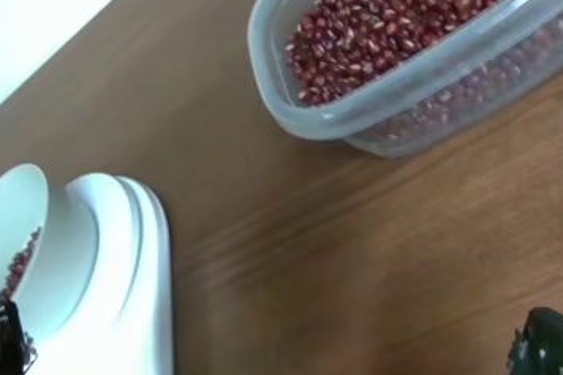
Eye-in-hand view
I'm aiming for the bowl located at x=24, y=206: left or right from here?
left

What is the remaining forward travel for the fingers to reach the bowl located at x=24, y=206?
239 millimetres

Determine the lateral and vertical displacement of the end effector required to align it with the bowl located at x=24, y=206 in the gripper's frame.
left 181 millimetres / down 122 millimetres

